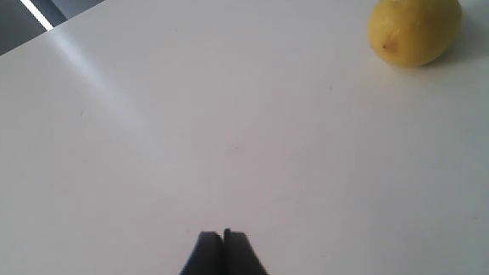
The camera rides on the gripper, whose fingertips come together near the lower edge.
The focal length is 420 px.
the lemon @ (414, 21) depth along approach from the fingertips: 17.8 centimetres.
the lemon @ (414, 21) L/R of the gripper: Right.
gripper-frame up/down to the lemon @ (414, 21): Up: 5.5 centimetres.
